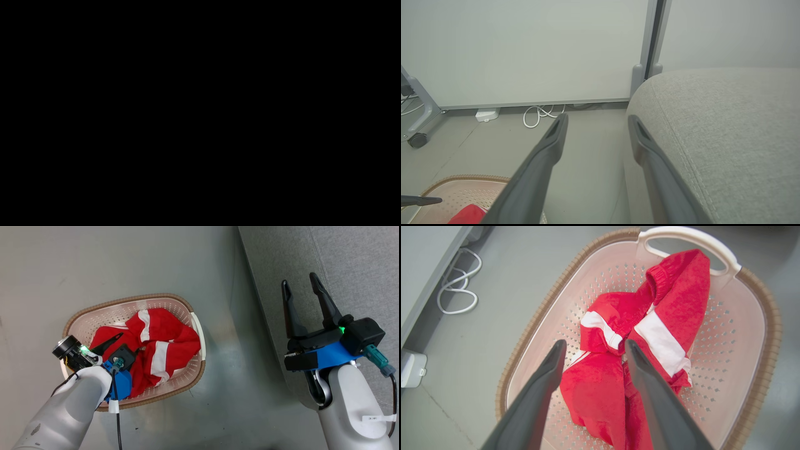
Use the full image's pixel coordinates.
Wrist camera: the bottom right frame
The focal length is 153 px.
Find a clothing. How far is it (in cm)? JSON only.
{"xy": [665, 307], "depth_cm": 18.5}
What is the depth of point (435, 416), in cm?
36.8
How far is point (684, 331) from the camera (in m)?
0.19
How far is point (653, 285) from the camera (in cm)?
20.6
